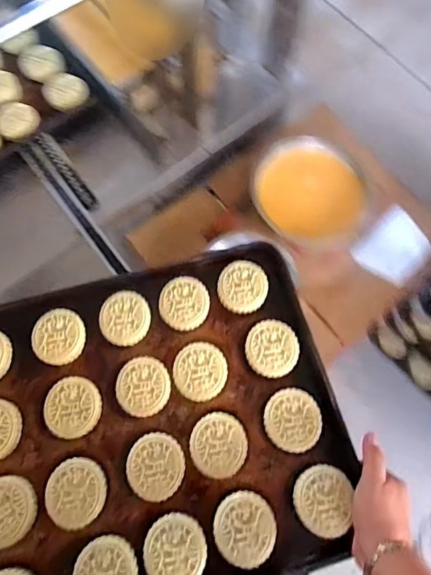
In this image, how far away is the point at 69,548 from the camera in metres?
0.577

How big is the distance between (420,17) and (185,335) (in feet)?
6.827

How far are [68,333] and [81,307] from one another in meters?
0.041

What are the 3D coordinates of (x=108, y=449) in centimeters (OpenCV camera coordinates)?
(-13.9, 20.1, 61.2)

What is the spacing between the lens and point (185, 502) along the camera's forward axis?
60.2cm

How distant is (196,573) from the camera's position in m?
0.564

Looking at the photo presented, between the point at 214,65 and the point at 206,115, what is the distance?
7.00 inches

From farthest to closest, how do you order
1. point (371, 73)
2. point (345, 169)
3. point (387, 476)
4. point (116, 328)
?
point (371, 73) > point (345, 169) > point (116, 328) > point (387, 476)

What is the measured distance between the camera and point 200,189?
0.953 metres

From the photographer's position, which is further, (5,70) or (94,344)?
(5,70)

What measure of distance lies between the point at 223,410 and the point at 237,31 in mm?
688

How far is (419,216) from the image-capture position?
36.19 inches

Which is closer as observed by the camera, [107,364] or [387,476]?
[387,476]

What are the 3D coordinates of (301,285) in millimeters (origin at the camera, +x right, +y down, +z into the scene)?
(156, -10, 849)

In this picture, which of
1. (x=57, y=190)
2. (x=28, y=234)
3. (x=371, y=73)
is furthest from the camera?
(x=371, y=73)

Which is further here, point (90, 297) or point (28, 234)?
point (28, 234)

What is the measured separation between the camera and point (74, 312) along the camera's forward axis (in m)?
0.642

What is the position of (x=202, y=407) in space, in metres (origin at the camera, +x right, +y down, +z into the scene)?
(-0.019, 0.154, 0.638)

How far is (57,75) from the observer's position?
0.824 m

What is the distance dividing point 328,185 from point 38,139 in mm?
570

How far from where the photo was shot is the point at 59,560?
22.55 inches

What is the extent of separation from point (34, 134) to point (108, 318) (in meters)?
0.407

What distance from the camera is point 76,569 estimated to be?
561 mm
